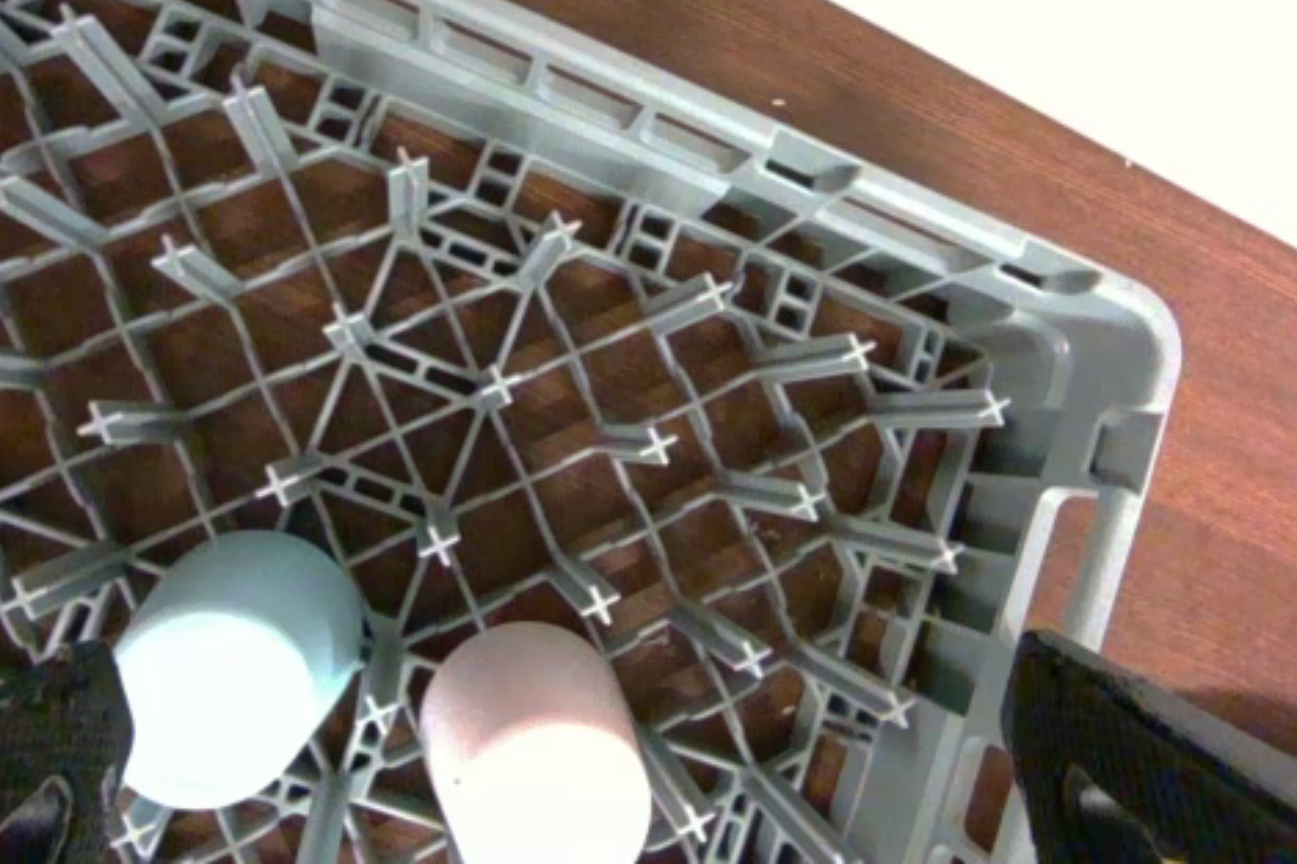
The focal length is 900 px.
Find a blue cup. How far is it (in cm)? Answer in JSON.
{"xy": [241, 666], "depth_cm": 24.6}
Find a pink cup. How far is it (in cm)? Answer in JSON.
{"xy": [528, 741], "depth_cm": 25.7}
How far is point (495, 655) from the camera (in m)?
0.313
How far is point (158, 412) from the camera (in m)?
0.312
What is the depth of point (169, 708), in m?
0.242
